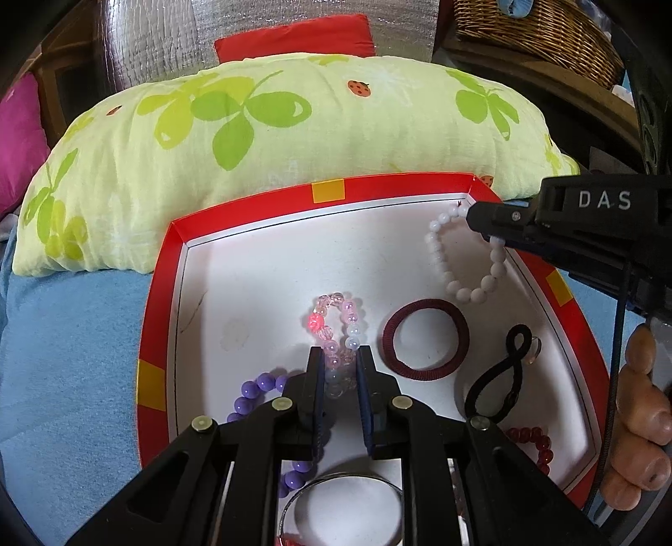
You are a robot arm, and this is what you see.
Seen from the camera, the point at [443, 190] lies further off than the point at [186, 201] by about 43 millimeters.
Of the point at [148, 164] and the point at [423, 94], the one farther from the camera is the point at [423, 94].
In the comparison between the point at [134, 272] and the point at [470, 195], the closer to the camera is the point at [134, 272].
